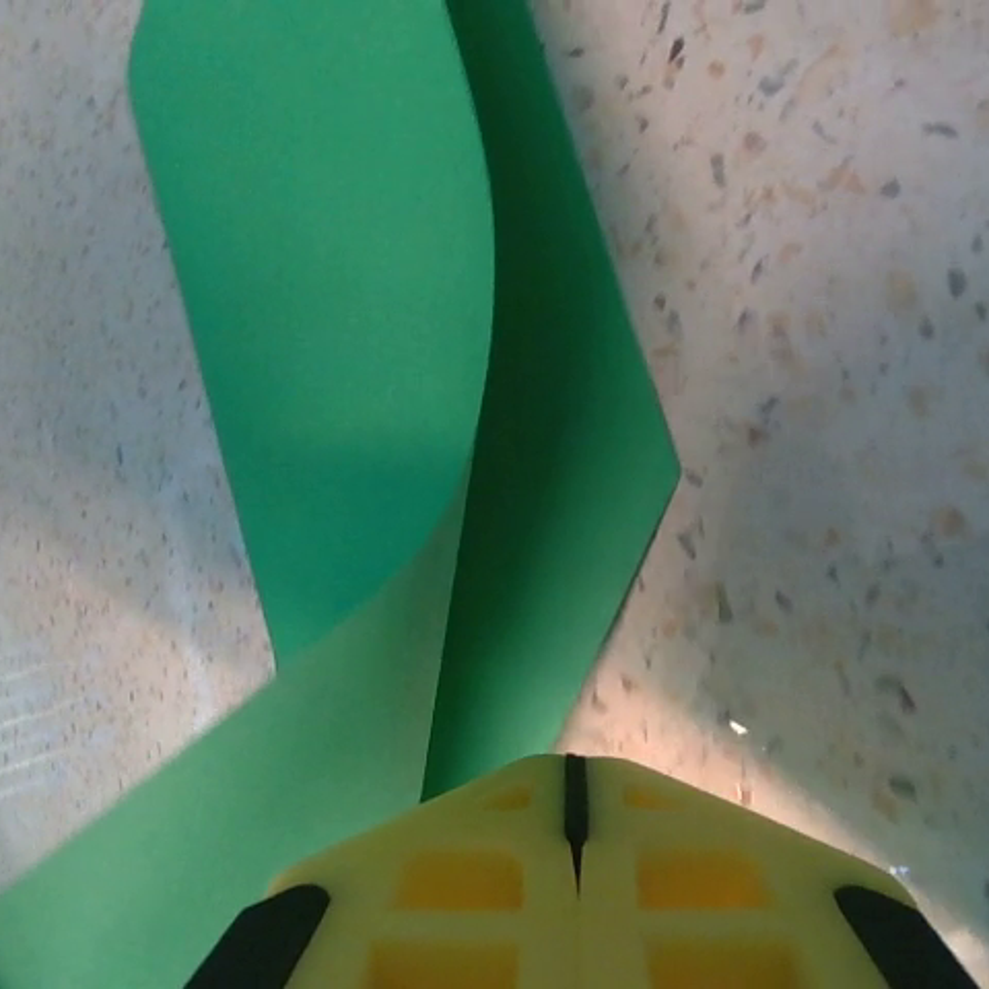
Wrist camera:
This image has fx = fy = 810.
What's the distance between the gripper's fingertips and the green sheet located at [448, 503]? -> around 2.0in
